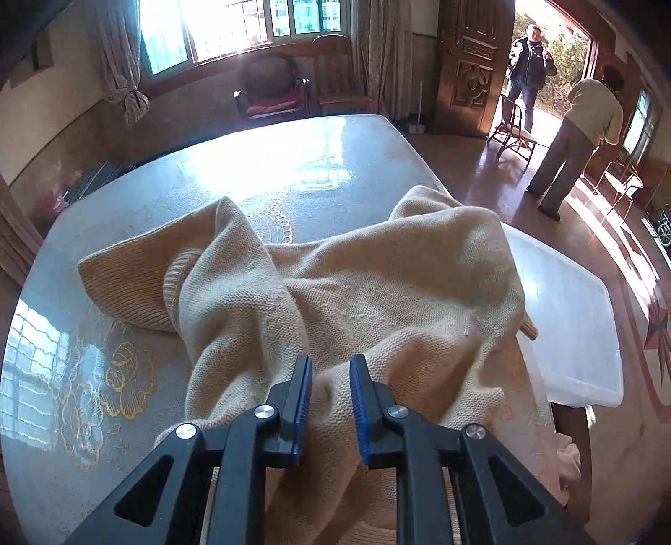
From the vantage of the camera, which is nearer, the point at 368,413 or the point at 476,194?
the point at 368,413

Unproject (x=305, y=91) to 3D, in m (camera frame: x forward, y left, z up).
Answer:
(1.478, 0.186, 1.517)

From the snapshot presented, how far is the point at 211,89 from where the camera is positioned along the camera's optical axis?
144.3 centimetres

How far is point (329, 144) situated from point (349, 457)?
18.63 inches

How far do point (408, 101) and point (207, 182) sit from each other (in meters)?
2.183

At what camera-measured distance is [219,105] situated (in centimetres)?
158.5

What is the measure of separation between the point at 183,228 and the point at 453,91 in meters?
2.499

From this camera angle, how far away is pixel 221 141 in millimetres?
470

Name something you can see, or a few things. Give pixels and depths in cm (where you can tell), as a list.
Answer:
- sweater [357, 294]
- white bin [587, 356]
- tabletop [168, 189]: 39.2 cm

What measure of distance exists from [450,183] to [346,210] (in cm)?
163.8

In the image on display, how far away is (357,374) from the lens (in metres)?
0.104

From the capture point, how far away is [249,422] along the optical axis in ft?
0.237

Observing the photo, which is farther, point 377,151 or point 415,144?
point 415,144

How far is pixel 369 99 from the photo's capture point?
165.5 cm

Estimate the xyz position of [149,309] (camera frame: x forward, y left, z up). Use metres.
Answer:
(0.230, 0.196, -0.017)

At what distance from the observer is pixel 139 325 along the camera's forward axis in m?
0.230

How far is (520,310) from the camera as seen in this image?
15.8 cm

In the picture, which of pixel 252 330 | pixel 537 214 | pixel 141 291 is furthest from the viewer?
pixel 537 214
